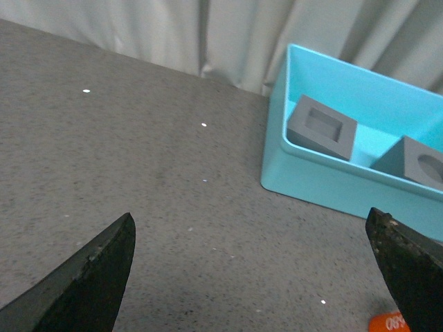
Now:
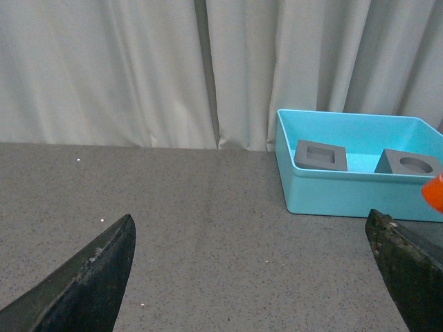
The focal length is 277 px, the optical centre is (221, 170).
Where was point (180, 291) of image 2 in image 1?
hidden
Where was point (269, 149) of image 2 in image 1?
[264, 93]
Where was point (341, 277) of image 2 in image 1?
[297, 287]
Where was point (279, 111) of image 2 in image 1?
[290, 46]
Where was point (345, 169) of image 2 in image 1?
[347, 156]
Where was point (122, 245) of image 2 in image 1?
on the gripper
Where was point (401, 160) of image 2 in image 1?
[420, 156]
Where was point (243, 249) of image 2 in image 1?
[189, 225]
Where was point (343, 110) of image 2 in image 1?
[371, 67]
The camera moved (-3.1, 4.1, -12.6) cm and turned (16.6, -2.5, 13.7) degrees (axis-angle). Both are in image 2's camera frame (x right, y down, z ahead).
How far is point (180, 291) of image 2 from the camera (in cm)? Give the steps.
Same point in image 1: hidden, so can't triangulate
Depth ~ 36.2 cm
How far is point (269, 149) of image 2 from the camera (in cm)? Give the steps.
Same point in image 1: (264, 93)
Lens distortion: small
With the camera's turn undone = (264, 93) rotated by (-16.6, 2.5, -13.7) degrees = (265, 165)
Shift in y = 165 - 149 = 16 px
Pixels from centre = 165 - 170 = -5 px
Depth = (focal length * move down - pixels from centre * move ahead) / shift = (277 * 4.1 - (-5) * (-12.6)) / 16 = (1135.7 - 63) / 16 = 1072.7 / 16 = 67.0 cm
